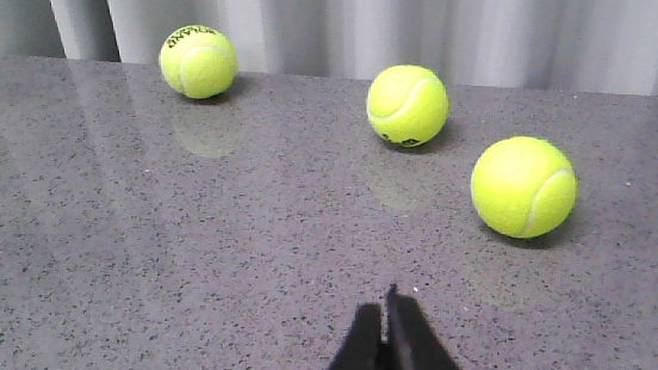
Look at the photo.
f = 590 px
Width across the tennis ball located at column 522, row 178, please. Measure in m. Probably around 0.065 m.
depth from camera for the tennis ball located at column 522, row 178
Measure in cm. It's roughly 36.0 cm from the lens.
